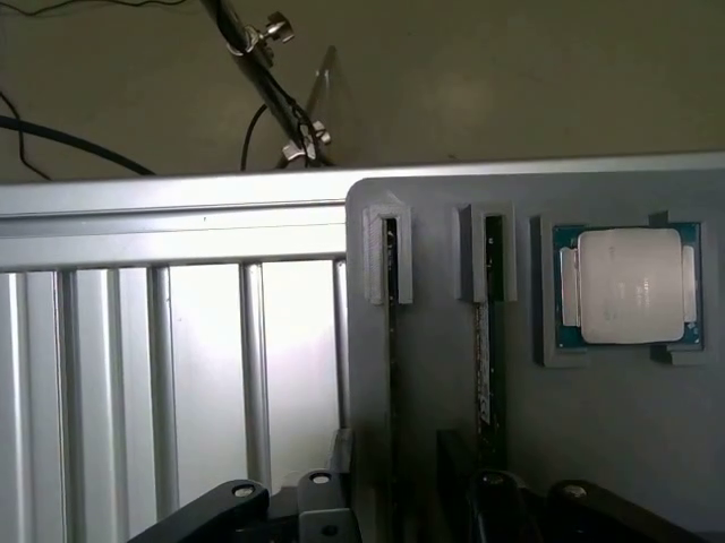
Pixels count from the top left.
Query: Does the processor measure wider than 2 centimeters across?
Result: yep
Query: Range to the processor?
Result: ~16.2 centimeters
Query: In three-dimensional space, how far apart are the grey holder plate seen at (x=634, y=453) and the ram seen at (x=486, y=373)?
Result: ~7.1 centimeters
